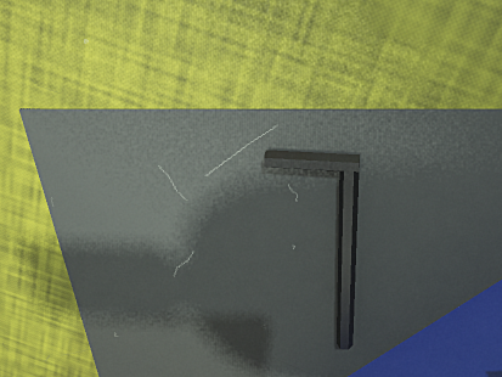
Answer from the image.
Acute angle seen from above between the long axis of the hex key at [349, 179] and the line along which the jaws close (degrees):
89°
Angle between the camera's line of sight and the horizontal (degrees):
57°
